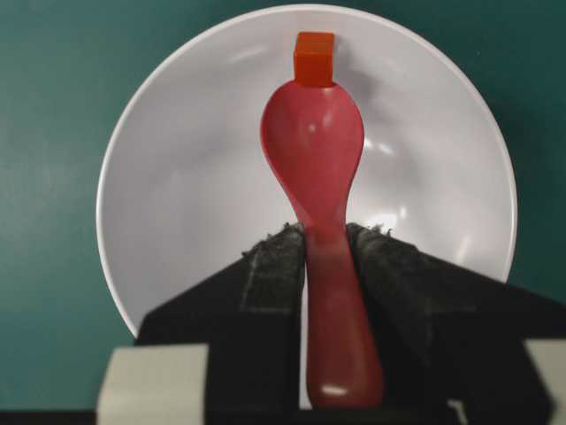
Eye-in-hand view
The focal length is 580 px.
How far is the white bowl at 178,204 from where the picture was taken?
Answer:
It's roughly 0.244 m from the lens.
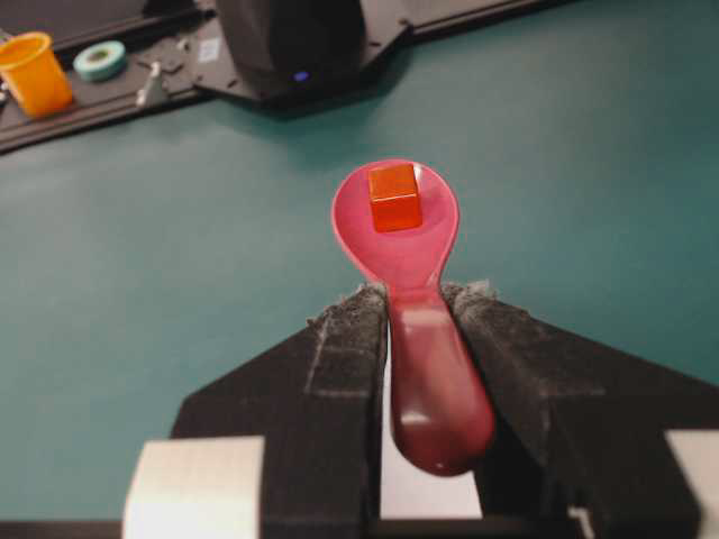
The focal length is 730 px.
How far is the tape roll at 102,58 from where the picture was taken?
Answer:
It's roughly 0.729 m from the lens.
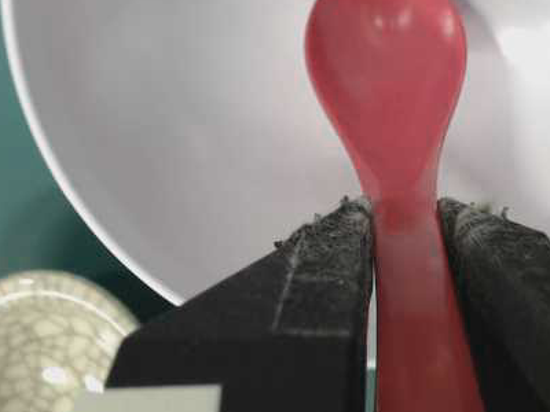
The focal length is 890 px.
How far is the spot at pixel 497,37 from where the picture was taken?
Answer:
It's roughly 0.223 m from the lens.
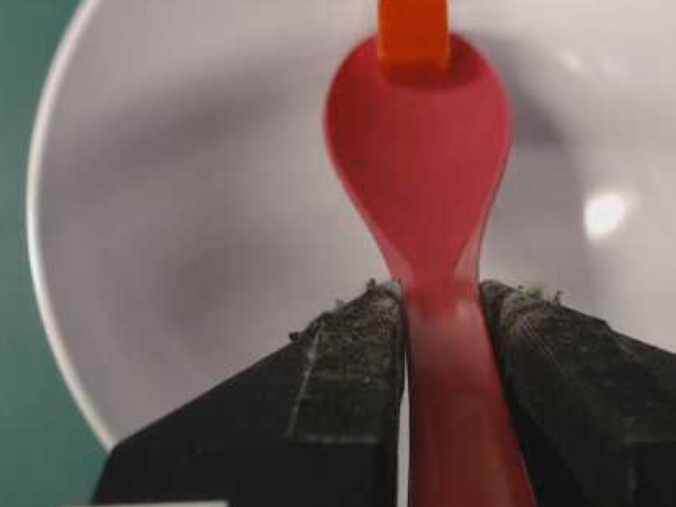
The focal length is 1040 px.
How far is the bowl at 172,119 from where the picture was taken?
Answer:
It's roughly 0.217 m from the lens.
